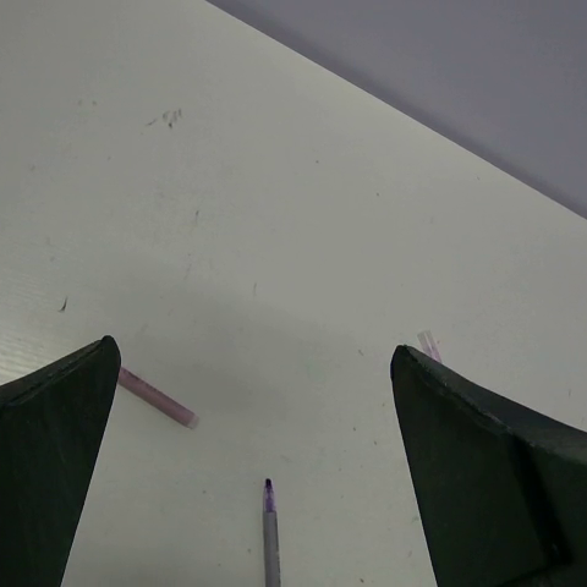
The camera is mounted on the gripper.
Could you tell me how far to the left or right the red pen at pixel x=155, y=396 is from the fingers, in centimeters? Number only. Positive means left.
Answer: +8.9
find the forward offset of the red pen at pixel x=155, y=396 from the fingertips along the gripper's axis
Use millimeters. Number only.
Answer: 99
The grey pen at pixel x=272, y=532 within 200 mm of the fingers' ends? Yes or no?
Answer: No
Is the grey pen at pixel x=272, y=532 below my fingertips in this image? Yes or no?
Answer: Yes
